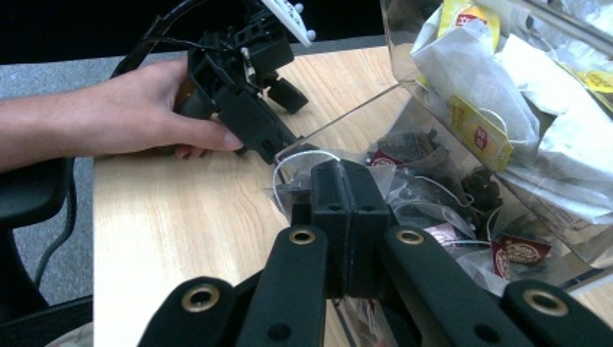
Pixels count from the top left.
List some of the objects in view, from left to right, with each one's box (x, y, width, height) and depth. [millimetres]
black office chair: [0, 159, 93, 188]; 237 mm
clear plastic container: [276, 0, 337, 288]; 113 mm
tea bag: [393, 201, 83, 39]; 167 mm
tea bag: [411, 7, 31, 46]; 133 mm
tea bag: [413, 20, 126, 136]; 113 mm
tea bag: [457, 250, 52, 46]; 141 mm
tea bag: [496, 35, 90, 81]; 107 mm
tea bag: [538, 100, 75, 84]; 96 mm

